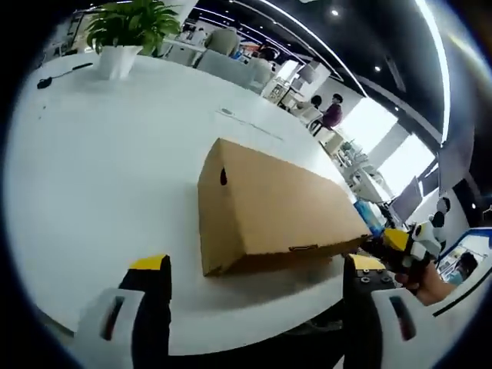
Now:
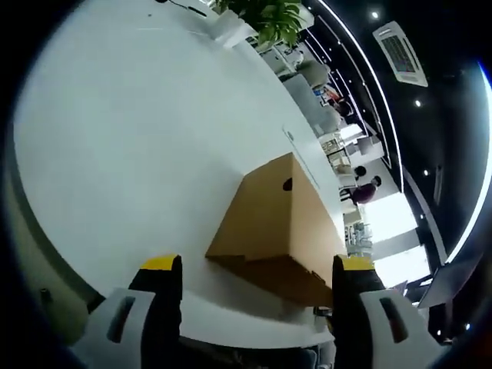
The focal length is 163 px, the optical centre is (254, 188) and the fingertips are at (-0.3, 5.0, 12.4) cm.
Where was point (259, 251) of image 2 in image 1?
[228, 257]
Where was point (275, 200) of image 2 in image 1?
[220, 198]
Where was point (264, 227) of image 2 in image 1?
[223, 228]
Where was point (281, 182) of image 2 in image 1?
[219, 177]
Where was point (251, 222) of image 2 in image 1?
[214, 226]
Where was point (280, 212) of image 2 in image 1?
[226, 210]
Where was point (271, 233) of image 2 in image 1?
[229, 232]
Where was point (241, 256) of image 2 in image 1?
[220, 264]
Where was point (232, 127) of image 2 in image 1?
[164, 145]
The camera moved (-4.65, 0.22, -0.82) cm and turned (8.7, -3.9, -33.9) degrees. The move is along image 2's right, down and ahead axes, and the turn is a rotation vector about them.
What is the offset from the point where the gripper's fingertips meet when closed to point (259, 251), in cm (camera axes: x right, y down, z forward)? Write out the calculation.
Match in image 1: (228, 257)
Lens distortion: small
Corrected for the turn = (228, 257) rotated by (-8.7, 3.9, 33.9) degrees = (194, 260)
Parallax in x = 194 - 259 = -65 px
Pixels from centre = 194 - 254 = -60 px
Depth = (focal length · move right - pixels from centre · move ahead) / parallax = (163 · (-4.65) - (-60) · (-0.82)) / (-65) = (-757.95 - 49.2) / (-65) = -807.15 / (-65) = 12.4 cm
Right of the camera ≈ 0.4 cm
Down from the camera ≈ 5.1 cm
From the fingertips = (right, down, depth) - fingertips = (0.4, 5.1, 12.4) - (-0.3, 5.0, 12.4) = (0.7, 0.1, 0.0) cm
Between the fingers? yes
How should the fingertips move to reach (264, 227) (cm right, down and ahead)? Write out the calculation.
Match in image 1: (223, 228)
Lens distortion: small
Corrected for the turn = (223, 228) rotated by (-8.7, 3.9, 33.9) degrees = (208, 231)
Parallax in x = 208 - 264 = -56 px
Pixels from centre = 208 - 254 = -46 px
Depth = (focal length · move right - pixels from centre · move ahead) / parallax = (163 · (-4.65) - (-46) · (-0.82)) / (-56) = (-757.95 - 37.72) / (-56) = -795.67 / (-56) = 14.2 cm
Right of the camera = (x - centre x) · depth / focal length = (264 - 254) · 14.2 / 163 = 0.9 cm
Down from the camera = (y - centre y) · depth / focal length = (227 - 188) · 14.2 / 163 = 3.4 cm
From the fingertips = (right, down, depth) - fingertips = (0.9, 3.4, 14.2) - (-0.3, 5.0, 12.4) = (1.2, -1.6, 1.8) cm
Between the fingers? no
